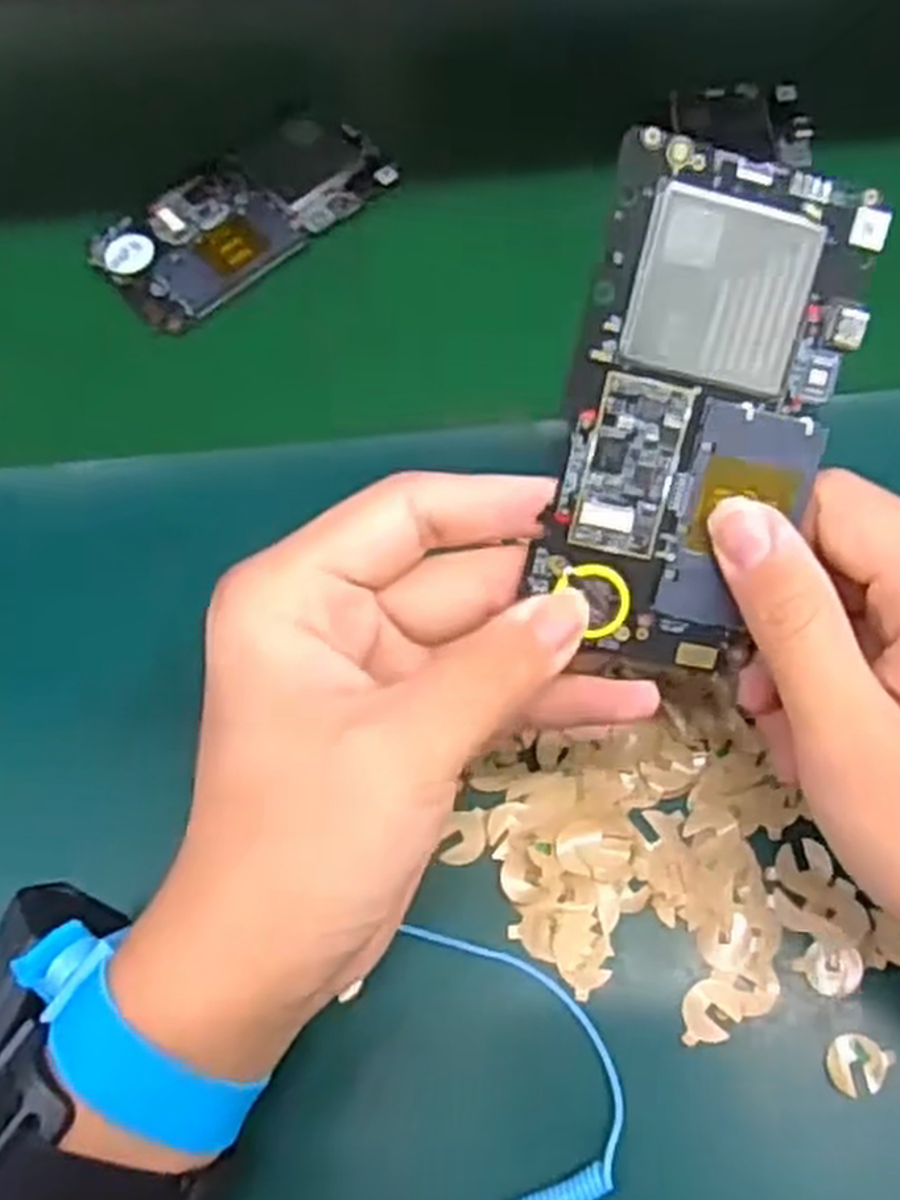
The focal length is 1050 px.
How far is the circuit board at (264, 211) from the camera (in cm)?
44.2
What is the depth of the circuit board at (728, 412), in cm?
26.3
